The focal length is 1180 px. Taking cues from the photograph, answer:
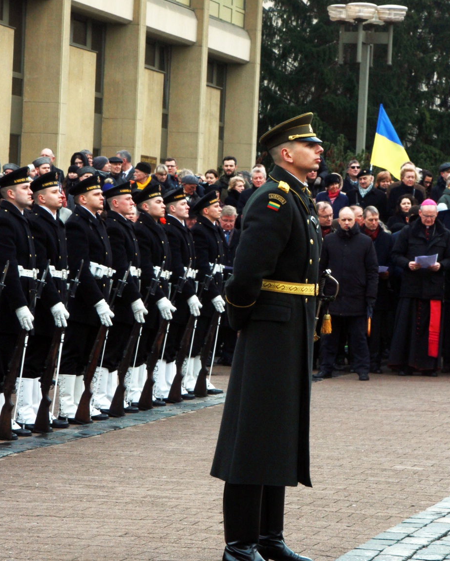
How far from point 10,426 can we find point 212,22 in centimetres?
2082

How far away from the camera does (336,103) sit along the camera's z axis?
126ft

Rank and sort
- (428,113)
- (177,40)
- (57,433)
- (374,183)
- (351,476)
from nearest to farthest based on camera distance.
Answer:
(351,476) < (57,433) < (374,183) < (177,40) < (428,113)

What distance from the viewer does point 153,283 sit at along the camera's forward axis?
34.5 ft

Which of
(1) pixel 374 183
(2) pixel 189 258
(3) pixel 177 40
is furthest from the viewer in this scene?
(3) pixel 177 40

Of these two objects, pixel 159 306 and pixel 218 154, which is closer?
pixel 159 306

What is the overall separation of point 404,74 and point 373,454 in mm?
33239

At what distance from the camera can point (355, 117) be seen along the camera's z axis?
39.1m

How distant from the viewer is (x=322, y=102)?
128 ft

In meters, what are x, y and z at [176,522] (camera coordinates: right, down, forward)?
(-0.25, 1.25, 6.09)

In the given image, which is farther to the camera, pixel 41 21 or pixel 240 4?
pixel 240 4

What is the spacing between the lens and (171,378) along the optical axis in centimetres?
1151

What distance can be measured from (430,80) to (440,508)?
3606 cm

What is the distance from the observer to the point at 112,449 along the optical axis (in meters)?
8.40

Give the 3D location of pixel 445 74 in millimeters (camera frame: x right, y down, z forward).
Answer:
(7615, -7089, 40810)

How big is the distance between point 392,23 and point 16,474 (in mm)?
14540

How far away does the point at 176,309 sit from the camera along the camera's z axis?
37.1ft

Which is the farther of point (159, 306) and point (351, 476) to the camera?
point (159, 306)

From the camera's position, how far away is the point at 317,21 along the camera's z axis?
130ft

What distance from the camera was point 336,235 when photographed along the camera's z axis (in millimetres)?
13687

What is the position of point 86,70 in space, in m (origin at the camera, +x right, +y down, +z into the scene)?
(-2.77, -4.20, 23.58)

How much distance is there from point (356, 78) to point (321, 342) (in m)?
26.4

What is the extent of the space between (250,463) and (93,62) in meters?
19.5
